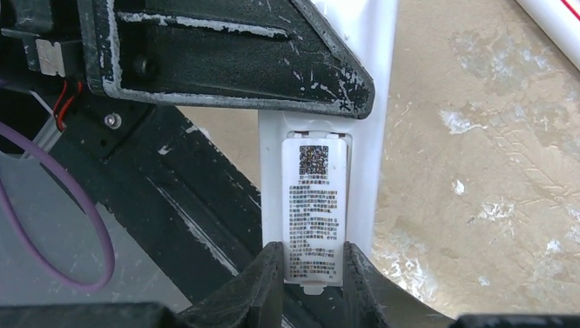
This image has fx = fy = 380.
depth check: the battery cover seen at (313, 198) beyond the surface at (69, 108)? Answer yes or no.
No.
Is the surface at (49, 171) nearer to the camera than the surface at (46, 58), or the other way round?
surface at (46, 58)
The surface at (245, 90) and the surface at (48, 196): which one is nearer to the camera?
surface at (245, 90)
